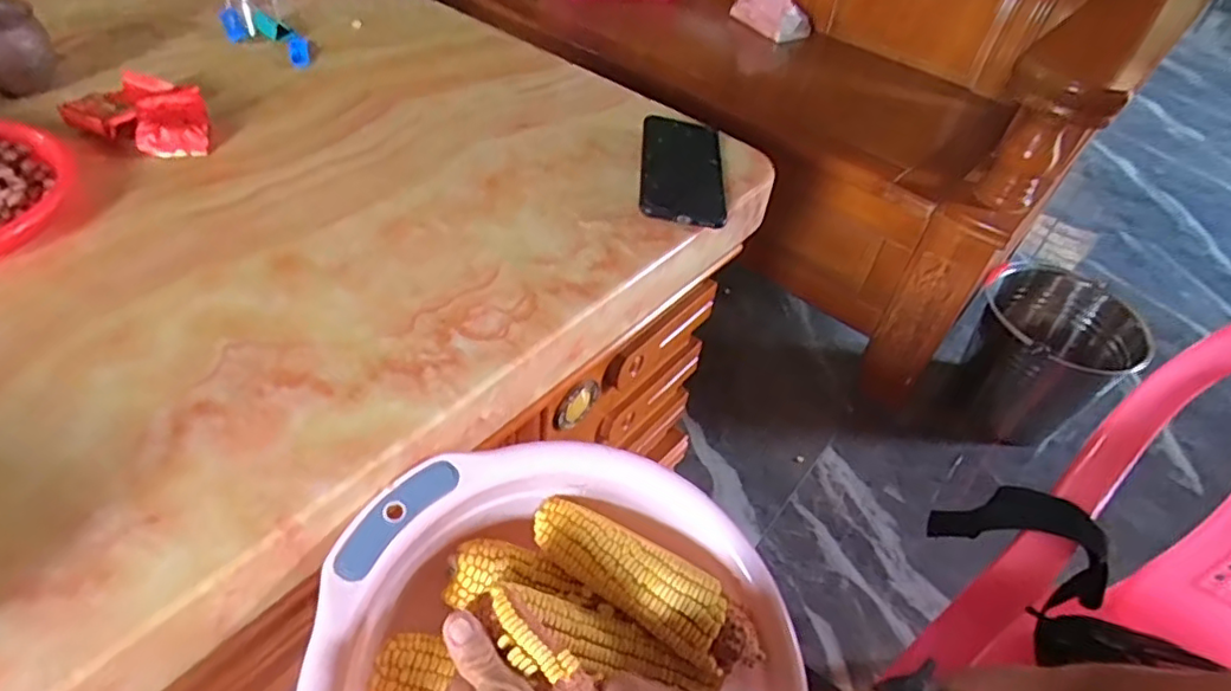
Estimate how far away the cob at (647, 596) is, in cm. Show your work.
Edges: (544, 500), (760, 659)
Physical span ≈ 17.4 cm
Apparent span = √((760 - 544)² + (659 - 500)²) = 268 px
Focal length ≈ 690 px
Distance from the camera = focal length · physical span / apparent span = 690 · 17.4 / 268 = 44.8 cm
